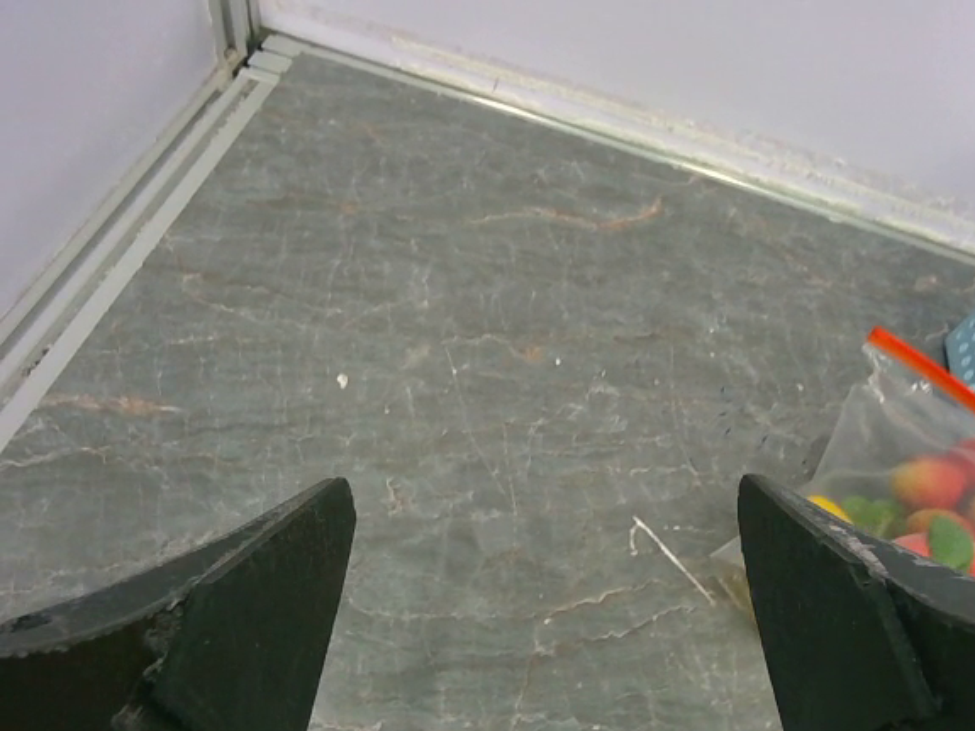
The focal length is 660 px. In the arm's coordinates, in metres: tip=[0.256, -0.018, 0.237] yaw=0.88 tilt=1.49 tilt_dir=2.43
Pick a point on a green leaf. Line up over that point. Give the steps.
Green leaf: pixel (952, 543)
Where the gripper would land: (435, 695)
Error right in the picture ≈ 0.243 m
Error up in the picture ≈ 0.061 m
Picture right, in the arm's axes = (cos(yaw), sin(yaw)) = (cos(0.88), sin(0.88)) = (0.637, 0.771)
Picture up, in the arm's axes = (-sin(yaw), cos(yaw)) = (-0.771, 0.637)
Move = error right × picture right + error up × picture up = 0.243 × (0.637, 0.771) + 0.061 × (-0.771, 0.637) = (0.108, 0.226) m
New position = tip + move = (0.256, -0.018) + (0.108, 0.226) = (0.364, 0.208) m
Distance to move = √(0.108² + 0.226²) = 0.250 m
Lined up to begin with (within 0.02 m)? 0.250 ≥ 0.02, so no
